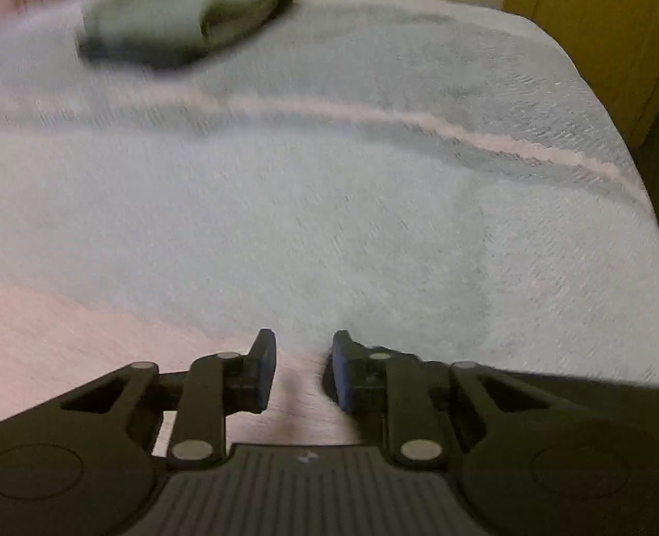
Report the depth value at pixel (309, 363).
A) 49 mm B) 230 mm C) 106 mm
B
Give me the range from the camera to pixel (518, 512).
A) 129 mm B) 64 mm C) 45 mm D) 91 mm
C
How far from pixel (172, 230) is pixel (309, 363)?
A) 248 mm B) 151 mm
B
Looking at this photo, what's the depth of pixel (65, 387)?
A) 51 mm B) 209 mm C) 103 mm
B
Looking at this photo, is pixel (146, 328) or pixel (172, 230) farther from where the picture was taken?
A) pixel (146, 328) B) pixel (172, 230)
B
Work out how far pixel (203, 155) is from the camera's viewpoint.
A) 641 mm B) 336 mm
B
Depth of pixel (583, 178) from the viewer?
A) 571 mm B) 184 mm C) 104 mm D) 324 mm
D
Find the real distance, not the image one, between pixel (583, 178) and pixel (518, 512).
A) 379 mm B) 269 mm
A
